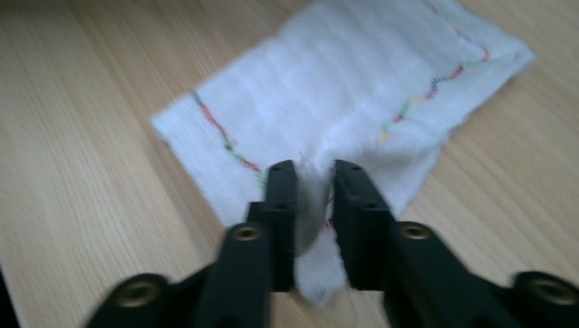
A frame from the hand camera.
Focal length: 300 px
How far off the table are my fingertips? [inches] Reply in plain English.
I'd estimate 2.1 inches.
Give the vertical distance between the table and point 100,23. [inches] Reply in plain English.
It's 0.0 inches up.
